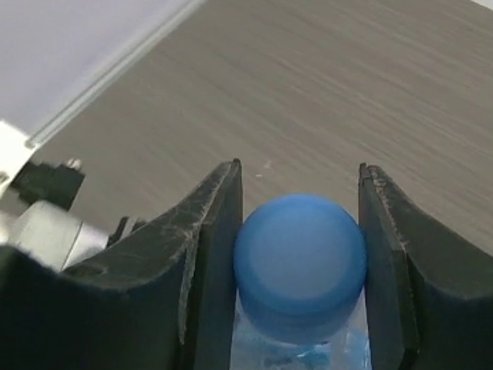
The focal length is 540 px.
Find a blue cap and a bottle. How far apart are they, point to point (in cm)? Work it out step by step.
Blue cap: at (300, 249), depth ≈ 12.4 cm
Bottle: at (284, 328), depth ≈ 12.3 cm
Offset in the image plane ≈ 1.8 cm
Depth offset = 12.4 − 12.3 = 0.1 cm
Distance = √(offset in the image plane² + depth offset²) = √(1.8² + 0.1²) = 1.8 cm
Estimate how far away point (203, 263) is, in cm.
9.0
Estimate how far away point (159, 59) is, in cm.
72.0
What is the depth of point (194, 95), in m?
0.685
